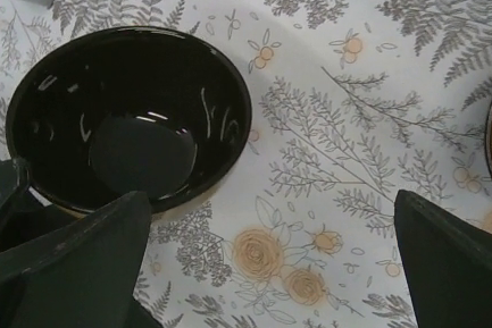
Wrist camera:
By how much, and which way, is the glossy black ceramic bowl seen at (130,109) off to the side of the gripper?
3.2 inches left
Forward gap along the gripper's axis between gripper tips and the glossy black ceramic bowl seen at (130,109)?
3.8 inches
